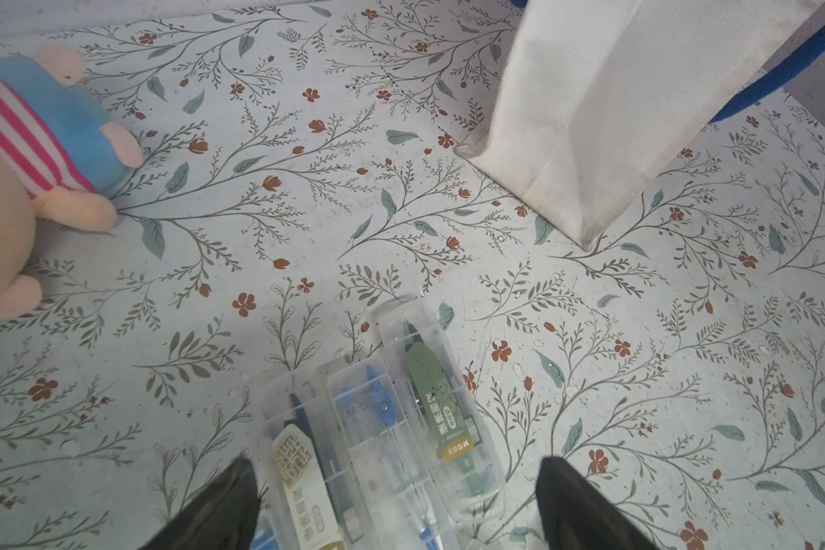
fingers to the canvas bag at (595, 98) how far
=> ~25.4 centimetres
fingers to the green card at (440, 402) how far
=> ~13.4 centimetres
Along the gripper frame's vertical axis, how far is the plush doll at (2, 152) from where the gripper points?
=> up by 5.9 centimetres
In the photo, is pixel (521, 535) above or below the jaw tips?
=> below
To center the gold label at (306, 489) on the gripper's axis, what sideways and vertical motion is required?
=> left by 5.8 centimetres and down by 10.1 centimetres
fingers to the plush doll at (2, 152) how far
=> ~29.4 centimetres
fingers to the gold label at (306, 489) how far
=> ~13.2 centimetres
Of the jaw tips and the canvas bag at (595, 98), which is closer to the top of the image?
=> the canvas bag at (595, 98)
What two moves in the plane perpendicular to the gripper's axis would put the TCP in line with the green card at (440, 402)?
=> right by 2.1 centimetres and down by 8.1 centimetres
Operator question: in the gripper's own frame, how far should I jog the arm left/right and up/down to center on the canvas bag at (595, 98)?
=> right by 12.9 centimetres and up by 8.5 centimetres
